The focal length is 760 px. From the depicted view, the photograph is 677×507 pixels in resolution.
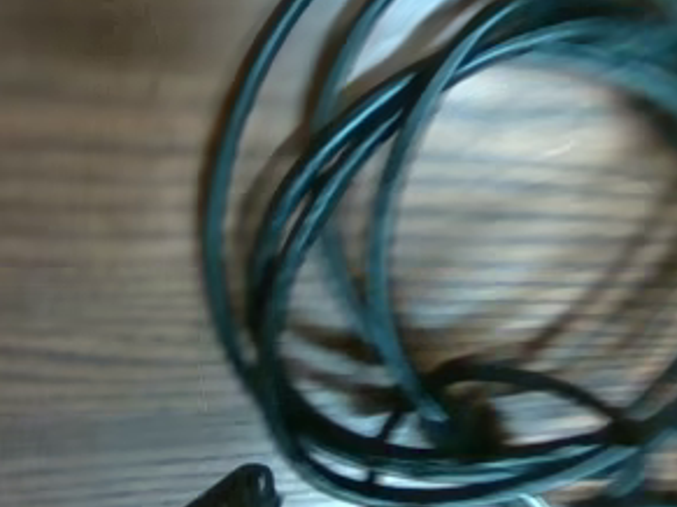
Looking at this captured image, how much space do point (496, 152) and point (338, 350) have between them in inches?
2.21

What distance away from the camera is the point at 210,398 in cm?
17.5

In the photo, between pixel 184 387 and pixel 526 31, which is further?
pixel 184 387

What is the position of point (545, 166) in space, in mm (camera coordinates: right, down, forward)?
(45, -19, 161)

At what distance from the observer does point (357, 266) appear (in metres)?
0.166

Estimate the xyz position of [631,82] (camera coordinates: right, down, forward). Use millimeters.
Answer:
(63, -37, 155)

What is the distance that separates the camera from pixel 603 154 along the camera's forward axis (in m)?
0.160

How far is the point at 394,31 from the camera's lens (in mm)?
150

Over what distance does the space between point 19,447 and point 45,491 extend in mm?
12

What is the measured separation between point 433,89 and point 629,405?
9.5 centimetres

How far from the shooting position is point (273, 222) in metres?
0.160

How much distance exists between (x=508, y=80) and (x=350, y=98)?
33mm

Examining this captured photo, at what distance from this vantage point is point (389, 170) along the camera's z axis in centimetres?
15.8

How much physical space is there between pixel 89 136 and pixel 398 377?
3.15 inches

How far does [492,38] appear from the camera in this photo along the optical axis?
0.493 feet

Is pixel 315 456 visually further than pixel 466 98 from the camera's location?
Yes

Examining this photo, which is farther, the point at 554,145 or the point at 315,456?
the point at 315,456

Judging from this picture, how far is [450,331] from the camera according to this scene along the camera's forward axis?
173mm

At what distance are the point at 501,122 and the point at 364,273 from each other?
44 millimetres

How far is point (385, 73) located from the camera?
15.3cm

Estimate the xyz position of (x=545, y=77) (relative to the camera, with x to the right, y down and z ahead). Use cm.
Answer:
(4.4, -3.7, 15.4)
